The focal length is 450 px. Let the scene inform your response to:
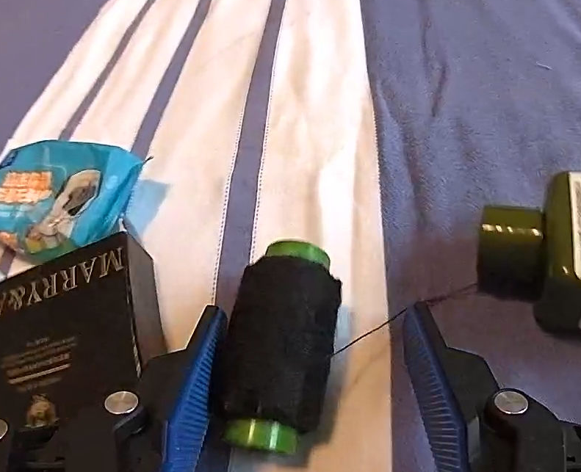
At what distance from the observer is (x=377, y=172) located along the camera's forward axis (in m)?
0.150

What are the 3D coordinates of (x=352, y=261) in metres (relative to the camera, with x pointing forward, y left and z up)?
(0.133, -0.018, -0.008)

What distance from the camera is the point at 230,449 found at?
10.9 centimetres

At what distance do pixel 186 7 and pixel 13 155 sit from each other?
0.514ft

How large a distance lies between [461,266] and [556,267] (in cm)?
3.3

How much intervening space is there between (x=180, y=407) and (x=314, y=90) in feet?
0.462

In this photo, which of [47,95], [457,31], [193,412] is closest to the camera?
[193,412]

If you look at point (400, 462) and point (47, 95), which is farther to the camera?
point (47, 95)

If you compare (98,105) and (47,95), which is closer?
(98,105)

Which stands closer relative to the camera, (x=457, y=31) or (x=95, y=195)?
(x=95, y=195)

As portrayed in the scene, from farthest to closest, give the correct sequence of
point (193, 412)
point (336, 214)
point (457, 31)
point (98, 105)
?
point (98, 105), point (457, 31), point (336, 214), point (193, 412)

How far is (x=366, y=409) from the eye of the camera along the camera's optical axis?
108 mm

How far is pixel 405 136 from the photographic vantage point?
0.515 ft

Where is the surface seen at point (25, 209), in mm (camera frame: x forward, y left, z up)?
(160, 107, 9)

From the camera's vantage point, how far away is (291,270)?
112 mm

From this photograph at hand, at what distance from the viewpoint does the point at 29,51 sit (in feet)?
0.950

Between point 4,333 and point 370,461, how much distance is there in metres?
0.114

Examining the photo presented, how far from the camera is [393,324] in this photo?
120mm

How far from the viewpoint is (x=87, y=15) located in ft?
0.998

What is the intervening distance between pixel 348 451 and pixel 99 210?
11.1 centimetres

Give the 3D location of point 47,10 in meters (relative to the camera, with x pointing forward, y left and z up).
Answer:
(0.340, 0.231, 0.205)

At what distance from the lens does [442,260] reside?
0.127 m

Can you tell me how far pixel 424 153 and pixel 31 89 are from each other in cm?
24.9
